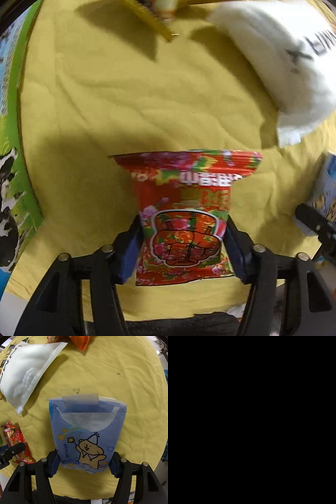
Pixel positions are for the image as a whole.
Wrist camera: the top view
Say the depth of the point at (206, 214). (in centimeters)
8.6
The point at (260, 146) vs the point at (185, 271), which is nearer the lens?
point at (185, 271)
So how far is the point at (156, 242) from the point at (185, 271), in centimeters?
3.6
Tell me the distance between the camera and the point at (208, 259). (in centimeters)
9.7
